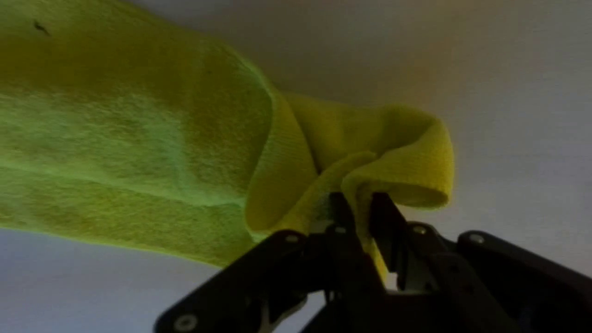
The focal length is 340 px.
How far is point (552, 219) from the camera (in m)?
0.194
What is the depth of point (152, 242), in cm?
23.0
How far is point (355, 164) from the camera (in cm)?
16.7
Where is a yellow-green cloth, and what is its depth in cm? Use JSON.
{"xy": [173, 160], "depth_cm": 19.2}
